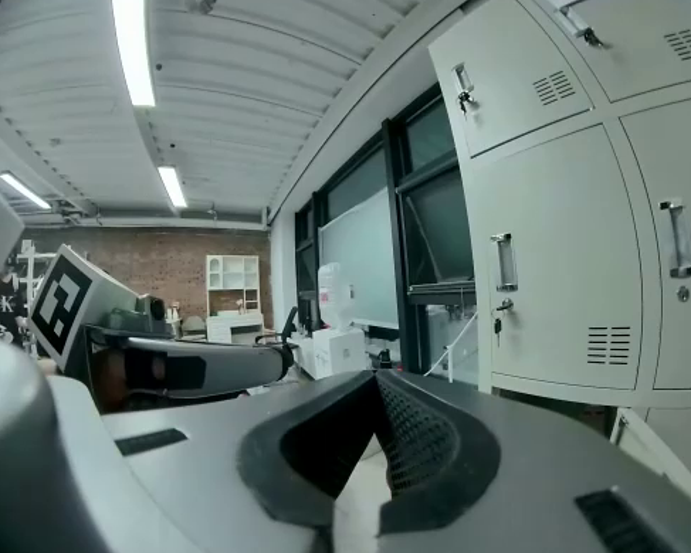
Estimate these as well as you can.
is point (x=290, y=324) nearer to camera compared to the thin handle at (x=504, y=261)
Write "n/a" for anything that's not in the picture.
No.

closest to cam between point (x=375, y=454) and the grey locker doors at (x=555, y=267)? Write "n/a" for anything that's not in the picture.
The grey locker doors at (x=555, y=267).

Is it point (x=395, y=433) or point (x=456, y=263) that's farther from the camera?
Point (x=456, y=263).

